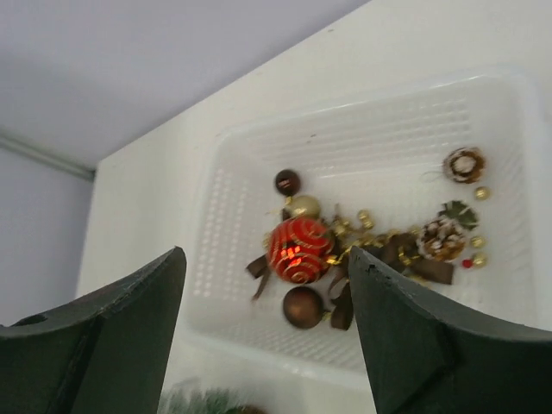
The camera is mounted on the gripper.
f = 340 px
How far left or right of the fingertips is the pinecone at [464, 164] in inches? Tell me briefly.
=> About 7.3 in to the right.
how far do the fingers have to go forward to get to the pinecone at [464, 164]
(in inches) Answer in a sentence.
=> I'd say 6.2 in.
